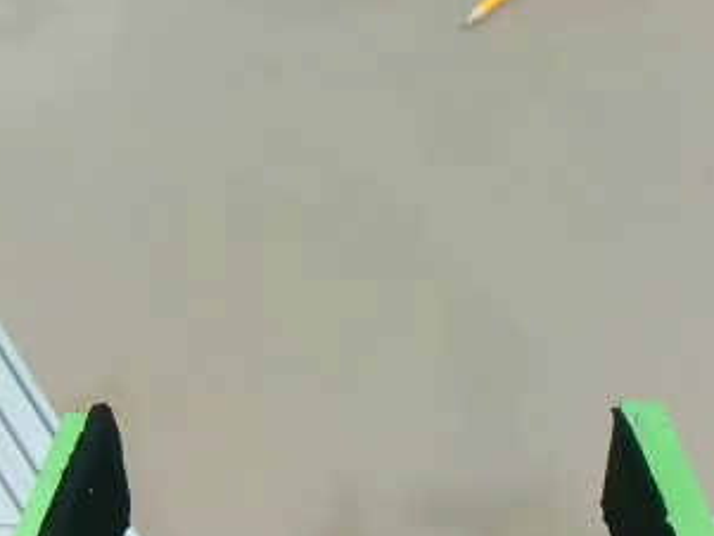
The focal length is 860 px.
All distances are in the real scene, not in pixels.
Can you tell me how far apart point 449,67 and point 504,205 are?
100 millimetres

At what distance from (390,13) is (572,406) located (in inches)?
11.03

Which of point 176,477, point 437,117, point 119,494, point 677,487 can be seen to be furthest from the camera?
point 437,117

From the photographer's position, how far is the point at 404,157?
52.1cm

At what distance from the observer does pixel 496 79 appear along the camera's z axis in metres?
0.529

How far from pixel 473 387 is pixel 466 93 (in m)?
0.184

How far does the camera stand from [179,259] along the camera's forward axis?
0.522m

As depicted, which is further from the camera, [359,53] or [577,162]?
[359,53]

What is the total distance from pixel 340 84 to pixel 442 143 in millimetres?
79

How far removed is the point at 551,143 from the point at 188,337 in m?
0.247

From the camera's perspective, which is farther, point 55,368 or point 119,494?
point 55,368

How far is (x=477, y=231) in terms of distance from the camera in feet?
1.642

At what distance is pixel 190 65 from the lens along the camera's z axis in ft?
1.852

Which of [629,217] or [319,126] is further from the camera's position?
[319,126]

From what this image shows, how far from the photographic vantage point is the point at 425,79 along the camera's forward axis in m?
0.536

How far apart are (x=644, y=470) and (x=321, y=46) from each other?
47.7 centimetres

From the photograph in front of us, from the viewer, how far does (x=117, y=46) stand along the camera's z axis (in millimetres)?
579

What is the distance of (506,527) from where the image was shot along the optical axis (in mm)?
447

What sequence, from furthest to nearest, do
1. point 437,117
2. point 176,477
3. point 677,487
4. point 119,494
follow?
1. point 437,117
2. point 176,477
3. point 119,494
4. point 677,487

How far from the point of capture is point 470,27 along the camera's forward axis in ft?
1.781

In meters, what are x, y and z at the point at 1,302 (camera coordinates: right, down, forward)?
(-0.231, 0.026, 0.531)

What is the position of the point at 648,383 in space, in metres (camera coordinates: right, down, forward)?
(0.161, 0.066, 0.459)

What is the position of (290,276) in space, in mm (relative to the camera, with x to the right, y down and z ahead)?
(-39, 5, 509)
